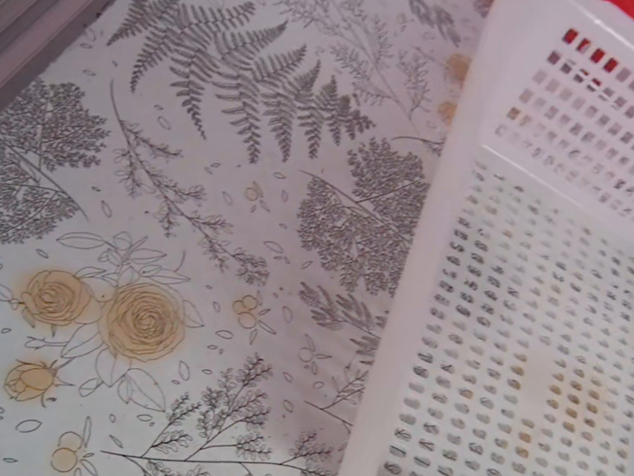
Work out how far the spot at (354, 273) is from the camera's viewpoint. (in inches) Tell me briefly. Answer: The spot at (354, 273) is at a depth of 12.9 in.
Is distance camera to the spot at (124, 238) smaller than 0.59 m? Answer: Yes
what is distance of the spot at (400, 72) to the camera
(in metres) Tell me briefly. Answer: In this image, the depth of the spot at (400, 72) is roughly 0.399 m.
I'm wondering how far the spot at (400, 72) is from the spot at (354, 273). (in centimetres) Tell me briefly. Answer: The spot at (400, 72) lies at a distance from the spot at (354, 273) of about 14.9 cm.
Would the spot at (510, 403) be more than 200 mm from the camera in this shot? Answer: Yes
